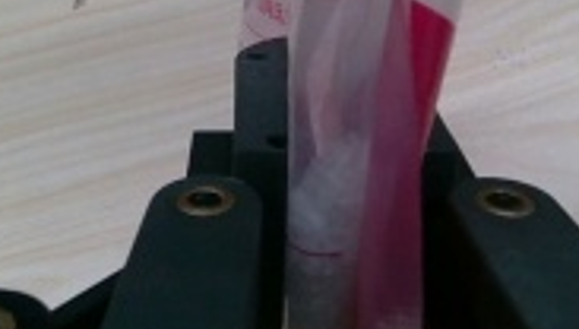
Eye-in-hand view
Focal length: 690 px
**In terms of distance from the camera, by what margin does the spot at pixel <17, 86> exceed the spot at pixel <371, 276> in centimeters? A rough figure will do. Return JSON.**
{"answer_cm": 17}

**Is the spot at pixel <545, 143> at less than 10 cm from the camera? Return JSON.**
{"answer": false}

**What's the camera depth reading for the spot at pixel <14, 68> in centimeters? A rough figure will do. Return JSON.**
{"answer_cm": 25}

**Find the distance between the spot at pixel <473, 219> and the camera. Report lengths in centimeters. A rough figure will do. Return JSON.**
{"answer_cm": 8}

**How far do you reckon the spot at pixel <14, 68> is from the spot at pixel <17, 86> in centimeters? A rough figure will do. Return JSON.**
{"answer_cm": 1}

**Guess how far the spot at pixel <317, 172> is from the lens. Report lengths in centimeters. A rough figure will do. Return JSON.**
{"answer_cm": 8}

